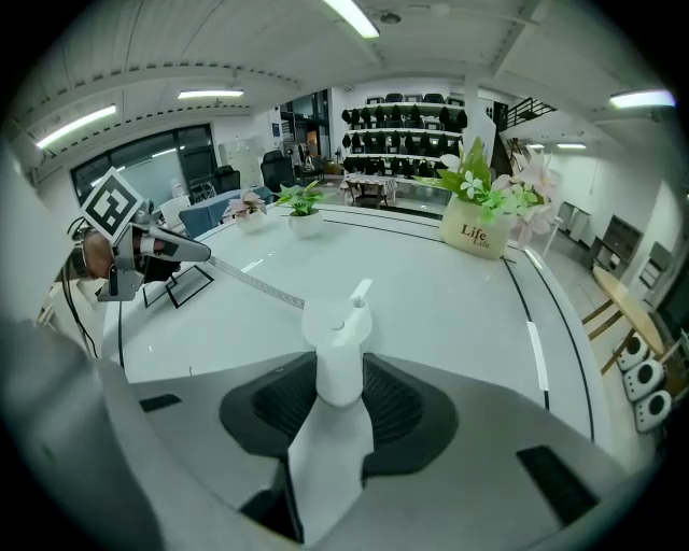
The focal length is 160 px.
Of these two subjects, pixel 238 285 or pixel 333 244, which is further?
pixel 333 244

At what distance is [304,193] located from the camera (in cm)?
25.5

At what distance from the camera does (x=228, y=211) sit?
278 millimetres

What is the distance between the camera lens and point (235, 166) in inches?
126.20

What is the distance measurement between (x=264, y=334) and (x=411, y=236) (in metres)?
0.277

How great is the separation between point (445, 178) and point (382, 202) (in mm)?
2737

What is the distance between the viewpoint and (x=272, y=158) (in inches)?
77.35

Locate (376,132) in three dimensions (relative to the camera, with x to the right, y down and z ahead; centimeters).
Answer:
(55.4, -231.4, 214.9)

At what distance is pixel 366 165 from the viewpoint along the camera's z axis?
2.589m

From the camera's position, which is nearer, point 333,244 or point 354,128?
point 333,244

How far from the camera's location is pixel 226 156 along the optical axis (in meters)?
2.932

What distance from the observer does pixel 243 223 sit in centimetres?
30.2

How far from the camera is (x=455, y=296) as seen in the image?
0.534ft

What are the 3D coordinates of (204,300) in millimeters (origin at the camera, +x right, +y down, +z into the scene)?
(-180, 36, 172)

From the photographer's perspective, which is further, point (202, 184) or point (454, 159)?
point (202, 184)

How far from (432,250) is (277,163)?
2.572 meters

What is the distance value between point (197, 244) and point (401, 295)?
29.5 centimetres

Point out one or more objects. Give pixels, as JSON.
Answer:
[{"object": "white tape measure case", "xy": [325, 322]}]
